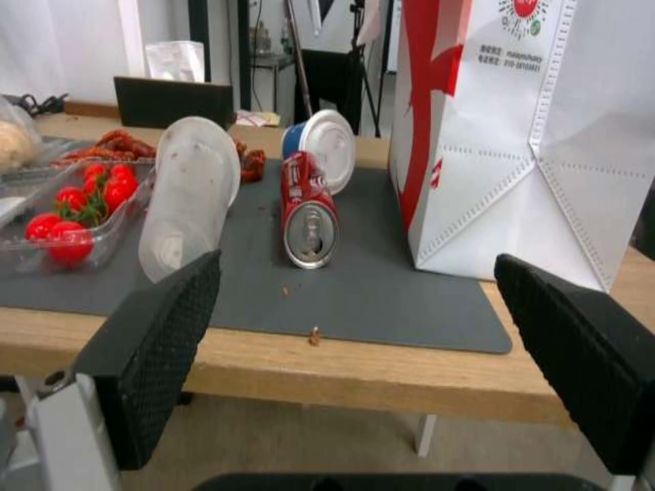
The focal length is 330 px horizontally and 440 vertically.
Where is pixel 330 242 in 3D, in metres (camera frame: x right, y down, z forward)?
(0.003, -0.003, 0.332)

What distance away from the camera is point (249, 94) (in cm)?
145.6

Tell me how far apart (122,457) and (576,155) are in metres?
0.367

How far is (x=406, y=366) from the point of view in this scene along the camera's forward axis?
0.238 meters

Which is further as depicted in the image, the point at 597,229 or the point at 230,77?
the point at 230,77

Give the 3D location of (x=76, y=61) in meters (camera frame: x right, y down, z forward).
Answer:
(-0.574, -0.318, 0.753)

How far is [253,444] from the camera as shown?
106.4 centimetres

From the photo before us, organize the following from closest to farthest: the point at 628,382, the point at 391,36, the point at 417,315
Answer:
the point at 628,382
the point at 417,315
the point at 391,36

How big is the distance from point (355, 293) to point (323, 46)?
2.633 m

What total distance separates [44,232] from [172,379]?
0.303m

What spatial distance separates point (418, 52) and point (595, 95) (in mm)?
158

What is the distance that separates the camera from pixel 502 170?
0.307 m

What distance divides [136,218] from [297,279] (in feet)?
0.673

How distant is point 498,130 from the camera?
11.65 inches

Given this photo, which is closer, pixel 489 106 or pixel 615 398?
pixel 615 398

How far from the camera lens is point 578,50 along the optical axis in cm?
27.4

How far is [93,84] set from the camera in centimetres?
77.0

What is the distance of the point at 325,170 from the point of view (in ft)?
1.524

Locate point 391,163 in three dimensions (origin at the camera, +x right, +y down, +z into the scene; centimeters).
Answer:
(9.4, -9.3, 49.4)

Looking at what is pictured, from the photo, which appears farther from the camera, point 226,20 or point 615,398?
point 226,20

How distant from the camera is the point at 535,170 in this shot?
306 millimetres

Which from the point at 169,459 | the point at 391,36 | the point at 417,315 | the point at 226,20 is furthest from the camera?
the point at 391,36

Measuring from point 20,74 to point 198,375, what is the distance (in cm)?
95.2
